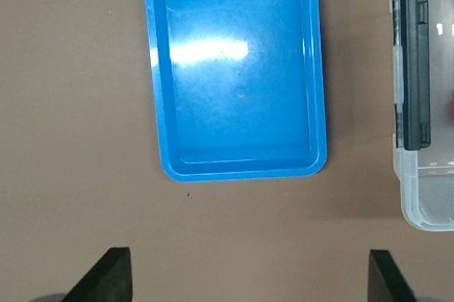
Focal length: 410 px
To get my fingers lined up with the black latch seen at (411, 9), which way and how far do I move sideways? In metres, please. Answer: From here, 0.165 metres right.
0.14 metres forward along the gripper axis — would that still leave it short of the black latch seen at (411, 9)? Return a boolean. Answer: True
